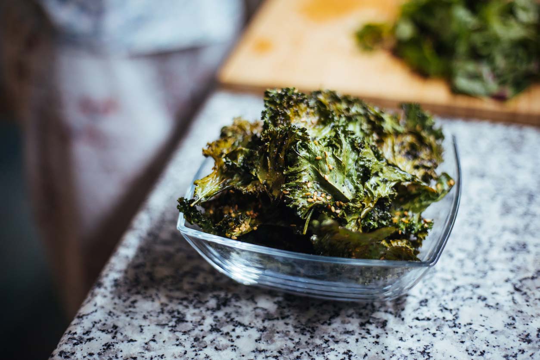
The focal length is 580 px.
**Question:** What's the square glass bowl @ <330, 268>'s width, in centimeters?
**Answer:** Close to 14.6 centimeters.

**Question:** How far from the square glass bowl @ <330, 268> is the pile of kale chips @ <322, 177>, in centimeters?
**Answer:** Looks like 5.5 centimeters.

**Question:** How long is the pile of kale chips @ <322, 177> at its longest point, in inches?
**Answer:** Roughly 6.2 inches.

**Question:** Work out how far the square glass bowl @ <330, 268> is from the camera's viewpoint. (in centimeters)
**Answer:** That's 34.7 centimeters.

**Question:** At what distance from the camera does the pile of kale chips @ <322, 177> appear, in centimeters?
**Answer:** Looks like 34.5 centimeters.

